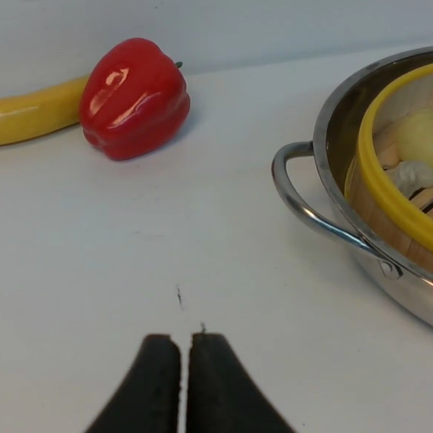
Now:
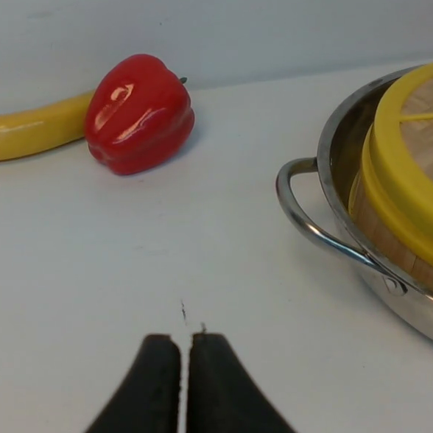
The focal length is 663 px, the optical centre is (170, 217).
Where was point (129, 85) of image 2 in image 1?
[124, 70]
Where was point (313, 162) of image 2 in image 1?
[309, 146]
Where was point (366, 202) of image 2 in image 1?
[362, 186]
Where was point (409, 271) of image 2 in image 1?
[405, 254]
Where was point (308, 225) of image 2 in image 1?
[304, 209]
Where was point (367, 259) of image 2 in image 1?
[363, 243]
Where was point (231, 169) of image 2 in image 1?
[227, 154]
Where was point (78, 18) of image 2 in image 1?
[72, 2]
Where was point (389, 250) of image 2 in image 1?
[384, 234]
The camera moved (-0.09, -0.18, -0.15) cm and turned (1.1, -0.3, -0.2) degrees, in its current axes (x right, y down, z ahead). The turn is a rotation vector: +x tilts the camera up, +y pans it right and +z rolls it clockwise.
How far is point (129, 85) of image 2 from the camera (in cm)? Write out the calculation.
In image 1: (124, 70)
Lens distortion: small
Without the rotation = (124, 70) rotated by (-1.1, 0.3, 0.2) degrees = (128, 83)
Shift in y = 83 − 85 = -2 px, too small to triangulate
Depth ≈ 50.0 cm
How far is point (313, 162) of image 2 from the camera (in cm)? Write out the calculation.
In image 1: (309, 146)
Lens distortion: small
Without the rotation = (309, 146) rotated by (-1.1, 0.3, 0.2) degrees = (313, 159)
Shift in y = 159 − 162 = -3 px, too small to triangulate
Depth ≈ 42.6 cm
